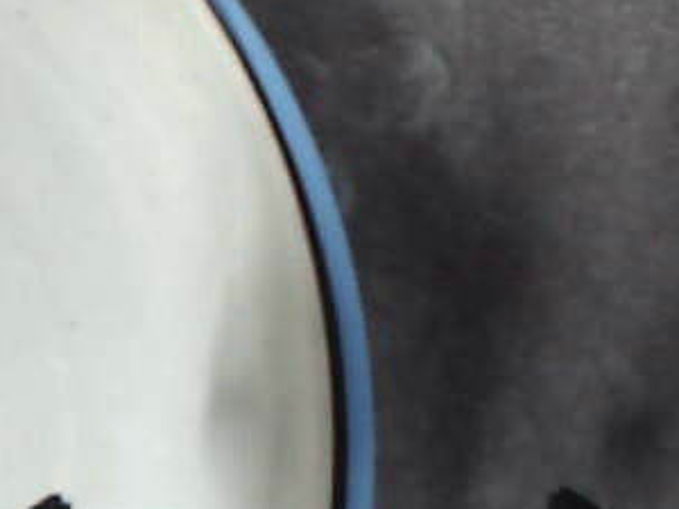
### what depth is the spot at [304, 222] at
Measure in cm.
12.7 cm.

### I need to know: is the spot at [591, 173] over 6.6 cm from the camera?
Yep.

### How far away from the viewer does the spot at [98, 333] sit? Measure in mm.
152 mm.

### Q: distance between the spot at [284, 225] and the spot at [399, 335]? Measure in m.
0.027 m.

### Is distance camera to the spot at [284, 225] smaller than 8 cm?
Nope.

